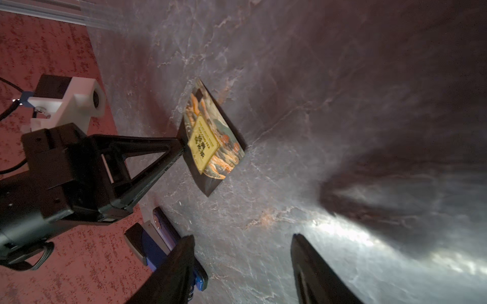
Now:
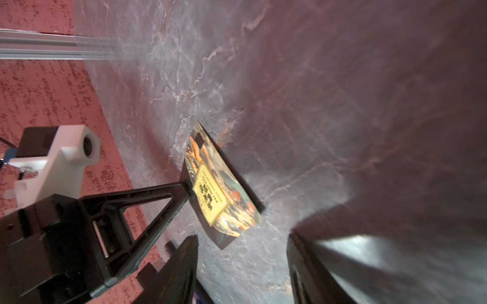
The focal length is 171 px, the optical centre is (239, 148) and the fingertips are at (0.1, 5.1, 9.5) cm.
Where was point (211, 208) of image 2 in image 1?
[203, 155]
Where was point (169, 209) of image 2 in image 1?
[165, 157]
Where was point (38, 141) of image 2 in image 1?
[54, 86]
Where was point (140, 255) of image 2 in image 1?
[140, 189]
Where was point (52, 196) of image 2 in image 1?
[71, 123]
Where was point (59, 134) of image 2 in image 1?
[72, 83]
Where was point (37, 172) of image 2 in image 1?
[50, 115]
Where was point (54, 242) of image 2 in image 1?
[72, 157]
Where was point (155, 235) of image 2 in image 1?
[153, 177]
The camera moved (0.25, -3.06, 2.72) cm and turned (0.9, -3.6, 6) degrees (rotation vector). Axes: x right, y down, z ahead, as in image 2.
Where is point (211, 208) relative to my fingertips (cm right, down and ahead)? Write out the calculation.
In image 1: (203, 155)
Lens distortion: small, but non-square pixels can throw off triangulation
Depth ≈ 14.2 cm
Right of the camera ≈ -2.4 cm
Down from the camera ≈ 4.6 cm
Offset = (right, down, depth) − fingertips = (-2.4, 4.6, 14.2) − (0.1, 5.1, 9.5) = (-2.5, -0.5, 4.7) cm
Would closing now pinch that exact spot? no
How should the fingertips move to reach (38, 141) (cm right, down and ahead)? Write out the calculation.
In image 1: (54, 86)
Lens distortion: small
With the camera's turn undone = (54, 86) rotated by (-0.9, 3.6, -6) degrees = (72, 111)
Disparity in x = 72 − 38 = 34 px
Pixels from centre = 72 − 239 = -167 px
Depth = (focal length × move right − pixels from centre × move ahead) ÷ disparity = (171 × 0.25 − (-167) × 2.72) ÷ 34 = (42.75 − (-454.24)) ÷ 34 = 496.99 ÷ 34 = 14.6 cm
Right of the camera = (x − centre x) × depth ÷ focal length = (38 − 239) × 14.6 ÷ 171 = -17.2 cm
Down from the camera = (y − centre y) × depth ÷ focal length = (141 − 148) × 14.6 ÷ 171 = -0.6 cm
Offset = (right, down, depth) − fingertips = (-17.2, -0.6, 14.6) − (0.1, 5.1, 9.5) = (-17.3, -5.7, 5.1) cm
Would closing now pinch that exact spot? no
